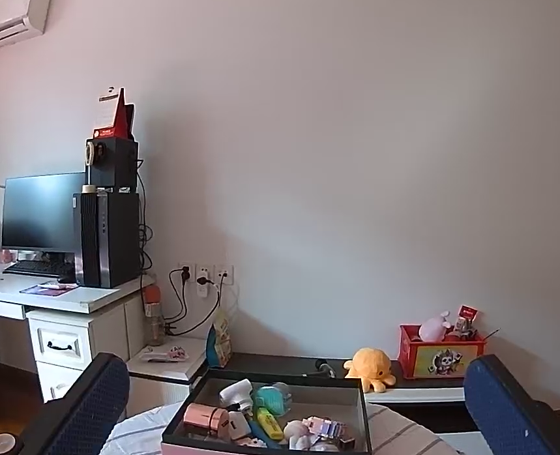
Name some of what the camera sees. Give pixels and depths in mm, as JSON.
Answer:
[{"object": "pink box", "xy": [206, 417], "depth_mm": 499}]

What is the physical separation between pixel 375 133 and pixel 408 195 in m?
0.299

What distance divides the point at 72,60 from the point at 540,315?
266.6 cm

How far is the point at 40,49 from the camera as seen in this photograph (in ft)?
6.016

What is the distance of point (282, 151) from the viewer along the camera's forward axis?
168.6cm

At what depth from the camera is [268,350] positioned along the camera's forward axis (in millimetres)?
1718

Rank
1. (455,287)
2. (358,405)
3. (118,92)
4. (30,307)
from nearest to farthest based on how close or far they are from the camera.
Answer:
(358,405), (30,307), (118,92), (455,287)

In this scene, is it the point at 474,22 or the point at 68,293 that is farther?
the point at 474,22

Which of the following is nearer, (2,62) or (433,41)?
(433,41)

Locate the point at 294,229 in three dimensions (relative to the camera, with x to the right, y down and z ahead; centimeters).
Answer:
(6.0, 0.7, 168.9)

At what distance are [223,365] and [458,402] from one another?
0.933 meters

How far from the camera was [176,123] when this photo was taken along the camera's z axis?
68.40 inches

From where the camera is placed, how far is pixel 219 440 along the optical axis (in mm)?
492

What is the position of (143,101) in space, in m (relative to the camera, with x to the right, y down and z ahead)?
(-0.642, -0.596, 1.756)

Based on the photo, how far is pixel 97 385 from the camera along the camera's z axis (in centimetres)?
9.3

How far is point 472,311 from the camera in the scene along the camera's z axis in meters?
1.578

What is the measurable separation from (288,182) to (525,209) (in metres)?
1.077

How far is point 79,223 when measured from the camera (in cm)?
141.8
